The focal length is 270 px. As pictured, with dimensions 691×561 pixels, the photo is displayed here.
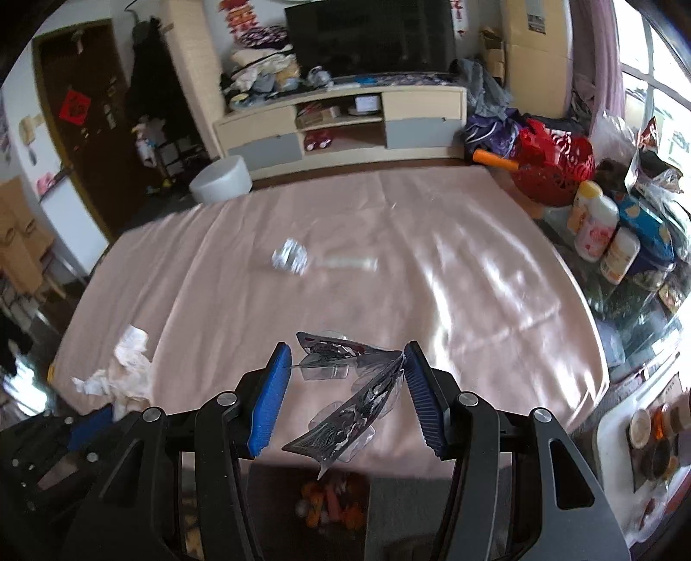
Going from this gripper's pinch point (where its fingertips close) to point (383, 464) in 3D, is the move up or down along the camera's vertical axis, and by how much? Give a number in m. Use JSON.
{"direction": "down", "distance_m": 0.131}

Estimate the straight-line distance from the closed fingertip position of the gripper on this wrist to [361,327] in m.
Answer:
0.17

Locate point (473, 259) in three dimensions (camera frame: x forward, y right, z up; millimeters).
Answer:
(340, 179, 34)

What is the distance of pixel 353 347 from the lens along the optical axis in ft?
0.43

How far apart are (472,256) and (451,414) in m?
0.32

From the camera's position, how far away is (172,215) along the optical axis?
23.51 inches

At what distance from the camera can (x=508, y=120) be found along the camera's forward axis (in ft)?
3.76

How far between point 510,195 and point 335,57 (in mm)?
1560

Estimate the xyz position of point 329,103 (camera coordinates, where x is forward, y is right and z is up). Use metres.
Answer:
(1.329, -0.096, 1.080)

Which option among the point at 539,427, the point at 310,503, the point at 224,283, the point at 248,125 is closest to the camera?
the point at 539,427

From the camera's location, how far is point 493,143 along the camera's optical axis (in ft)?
3.85

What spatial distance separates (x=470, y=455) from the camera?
0.05 m

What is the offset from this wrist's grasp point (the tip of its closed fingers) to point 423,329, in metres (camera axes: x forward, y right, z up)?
(0.155, 0.085, -0.013)

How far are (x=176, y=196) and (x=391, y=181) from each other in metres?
1.94

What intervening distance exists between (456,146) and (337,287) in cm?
147.4

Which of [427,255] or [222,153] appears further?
[222,153]

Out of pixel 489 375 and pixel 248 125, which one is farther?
pixel 248 125

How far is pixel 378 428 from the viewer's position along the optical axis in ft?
0.73

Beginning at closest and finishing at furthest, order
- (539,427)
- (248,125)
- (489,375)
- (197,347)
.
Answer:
(539,427) < (489,375) < (197,347) < (248,125)

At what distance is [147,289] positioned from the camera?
40.8 cm

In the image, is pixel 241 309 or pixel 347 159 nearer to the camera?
pixel 241 309

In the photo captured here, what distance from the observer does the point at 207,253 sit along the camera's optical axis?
44.1 centimetres

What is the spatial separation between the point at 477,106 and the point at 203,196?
1.60 meters

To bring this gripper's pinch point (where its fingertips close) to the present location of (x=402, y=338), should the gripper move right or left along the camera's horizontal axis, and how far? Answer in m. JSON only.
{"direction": "right", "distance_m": 0.062}

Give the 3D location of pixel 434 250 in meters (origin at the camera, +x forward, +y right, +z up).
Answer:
(0.363, 0.127, 0.048)

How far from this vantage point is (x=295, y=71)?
4.139ft

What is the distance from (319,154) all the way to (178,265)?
1.26 meters
